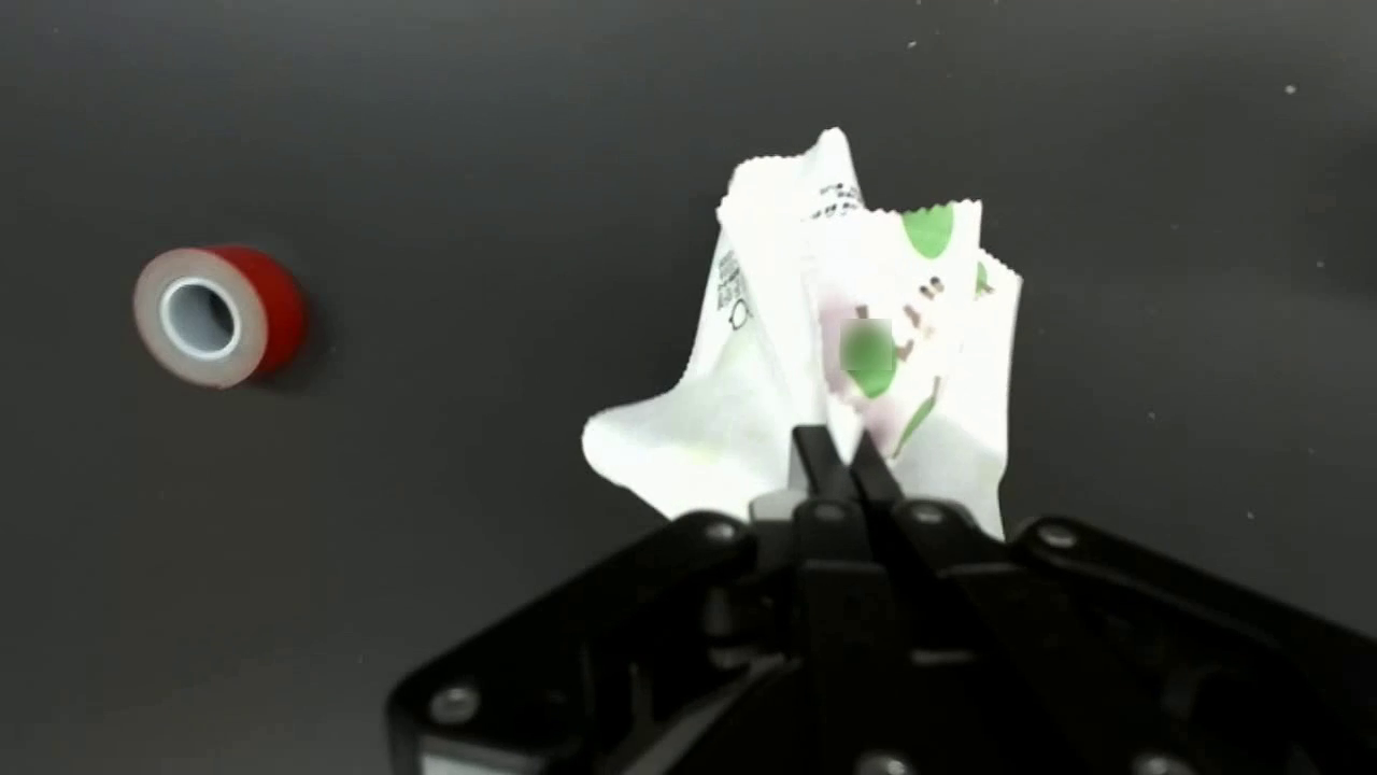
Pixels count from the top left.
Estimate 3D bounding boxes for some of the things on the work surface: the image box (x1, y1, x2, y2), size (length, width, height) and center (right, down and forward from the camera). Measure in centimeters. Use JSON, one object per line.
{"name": "red tape roll", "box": [133, 245, 306, 389], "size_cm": [5.4, 5.0, 2.6], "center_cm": [-17.6, -2.9, 30.3]}

